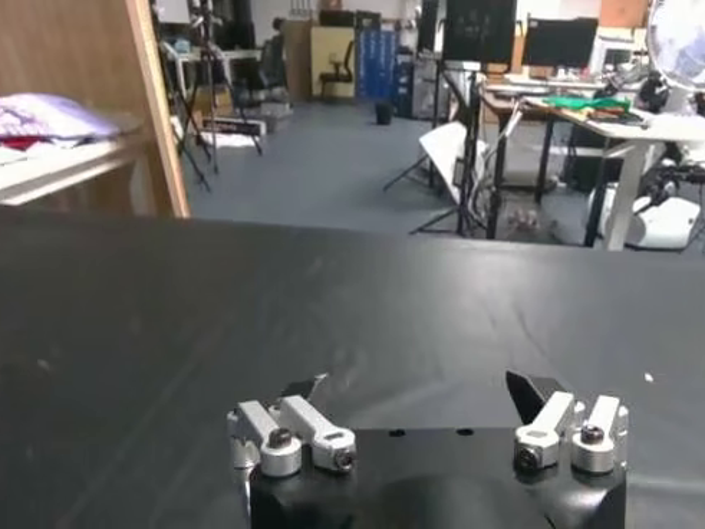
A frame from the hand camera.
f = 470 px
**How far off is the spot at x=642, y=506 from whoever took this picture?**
24.4cm, roughly.

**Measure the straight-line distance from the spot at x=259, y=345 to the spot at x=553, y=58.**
Looks like 380.2cm.

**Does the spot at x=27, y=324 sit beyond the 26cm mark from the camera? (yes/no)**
yes

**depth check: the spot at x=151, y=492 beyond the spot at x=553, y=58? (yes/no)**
no

